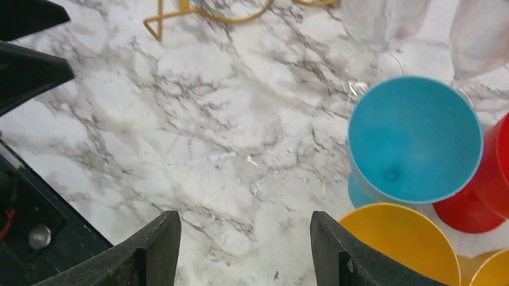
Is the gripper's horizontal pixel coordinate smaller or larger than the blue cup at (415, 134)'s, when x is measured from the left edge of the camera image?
Smaller

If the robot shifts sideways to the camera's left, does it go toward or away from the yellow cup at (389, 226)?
Away from

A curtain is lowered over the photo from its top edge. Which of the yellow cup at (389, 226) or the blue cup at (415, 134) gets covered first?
The blue cup

